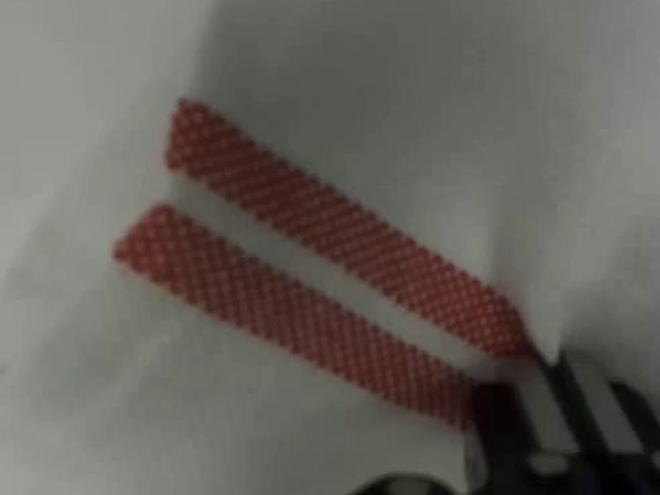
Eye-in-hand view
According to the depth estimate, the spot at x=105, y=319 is 169 millimetres from the camera.
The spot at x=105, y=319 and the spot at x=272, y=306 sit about 29 millimetres from each other.
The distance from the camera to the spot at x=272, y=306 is 165 millimetres.
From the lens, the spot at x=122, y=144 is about 168 millimetres away.
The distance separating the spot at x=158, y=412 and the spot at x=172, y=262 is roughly 27 millimetres.
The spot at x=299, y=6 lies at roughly 152 millimetres from the camera.
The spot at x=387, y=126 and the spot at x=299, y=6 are 22 millimetres apart.
